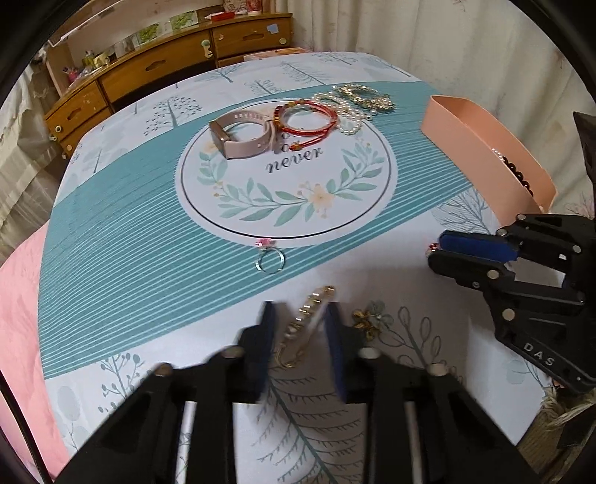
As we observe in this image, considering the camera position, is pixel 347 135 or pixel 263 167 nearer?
pixel 263 167

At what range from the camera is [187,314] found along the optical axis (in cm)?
12.7

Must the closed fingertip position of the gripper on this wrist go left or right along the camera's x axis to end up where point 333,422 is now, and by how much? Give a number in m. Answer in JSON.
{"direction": "right", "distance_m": 0.020}

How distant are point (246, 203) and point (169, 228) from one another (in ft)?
0.207

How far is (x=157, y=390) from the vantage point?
5.6cm

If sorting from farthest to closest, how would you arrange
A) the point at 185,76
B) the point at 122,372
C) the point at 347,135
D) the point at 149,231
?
1. the point at 185,76
2. the point at 347,135
3. the point at 149,231
4. the point at 122,372

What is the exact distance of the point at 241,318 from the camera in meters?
0.127

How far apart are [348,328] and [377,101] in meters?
0.261

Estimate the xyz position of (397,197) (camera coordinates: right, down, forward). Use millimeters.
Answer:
(79, -43, 165)

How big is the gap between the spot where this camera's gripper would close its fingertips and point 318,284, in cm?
2.1

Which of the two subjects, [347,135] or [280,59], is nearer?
[347,135]

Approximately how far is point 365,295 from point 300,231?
5.9 centimetres

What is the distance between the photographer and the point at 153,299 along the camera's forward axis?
0.130m

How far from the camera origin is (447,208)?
0.162 m

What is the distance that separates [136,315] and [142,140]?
0.720 feet

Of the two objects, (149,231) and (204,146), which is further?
(204,146)

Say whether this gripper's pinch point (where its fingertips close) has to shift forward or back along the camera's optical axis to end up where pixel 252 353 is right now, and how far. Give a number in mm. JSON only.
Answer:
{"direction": "back", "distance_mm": 49}

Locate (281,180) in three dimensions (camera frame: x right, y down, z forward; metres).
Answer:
(-0.012, -0.056, 0.172)

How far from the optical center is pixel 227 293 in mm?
133

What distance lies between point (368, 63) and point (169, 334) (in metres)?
0.529

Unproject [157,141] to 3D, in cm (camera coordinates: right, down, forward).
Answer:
(-16.3, -12.9, 20.7)

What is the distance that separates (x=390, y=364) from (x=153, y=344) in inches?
5.32

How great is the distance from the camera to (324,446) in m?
0.093

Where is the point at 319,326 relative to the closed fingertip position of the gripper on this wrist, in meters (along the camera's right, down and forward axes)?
(0.013, 0.007, -0.006)

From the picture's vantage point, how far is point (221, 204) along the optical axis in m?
0.162

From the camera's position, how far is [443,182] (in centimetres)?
17.6

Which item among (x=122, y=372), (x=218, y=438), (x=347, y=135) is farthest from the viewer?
(x=347, y=135)
